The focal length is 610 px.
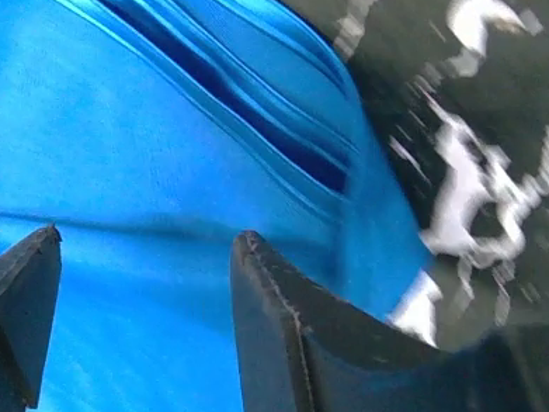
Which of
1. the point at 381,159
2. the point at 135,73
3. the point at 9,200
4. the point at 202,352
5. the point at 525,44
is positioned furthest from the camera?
the point at 9,200

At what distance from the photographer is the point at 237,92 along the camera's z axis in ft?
0.568

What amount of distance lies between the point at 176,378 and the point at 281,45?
130 millimetres

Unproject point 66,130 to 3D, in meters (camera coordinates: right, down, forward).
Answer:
(-0.074, -0.027, 0.208)

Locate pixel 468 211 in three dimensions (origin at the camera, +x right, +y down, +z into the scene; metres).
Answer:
(0.047, 0.001, 0.161)

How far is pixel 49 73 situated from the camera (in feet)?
0.659

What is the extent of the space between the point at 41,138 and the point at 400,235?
0.433ft

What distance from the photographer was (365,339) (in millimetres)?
83

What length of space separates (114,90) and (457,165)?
105 millimetres

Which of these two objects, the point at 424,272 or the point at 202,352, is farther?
the point at 202,352

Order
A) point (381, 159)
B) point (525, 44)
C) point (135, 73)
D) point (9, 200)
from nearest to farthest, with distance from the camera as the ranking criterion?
point (525, 44) < point (381, 159) < point (135, 73) < point (9, 200)

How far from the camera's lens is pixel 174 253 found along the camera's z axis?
207 mm

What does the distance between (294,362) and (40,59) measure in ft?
0.535

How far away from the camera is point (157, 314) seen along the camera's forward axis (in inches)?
8.62

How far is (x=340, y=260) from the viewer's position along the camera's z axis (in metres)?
0.176

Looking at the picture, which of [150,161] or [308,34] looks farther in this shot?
[150,161]

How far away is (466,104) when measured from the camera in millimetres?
151

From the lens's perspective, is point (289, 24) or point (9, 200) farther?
point (9, 200)

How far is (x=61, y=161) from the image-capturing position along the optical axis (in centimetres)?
21.5

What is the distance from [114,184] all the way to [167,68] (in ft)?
0.163

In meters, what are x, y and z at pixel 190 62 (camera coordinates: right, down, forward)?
(-0.025, -0.042, 0.176)

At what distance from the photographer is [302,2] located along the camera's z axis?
0.157m
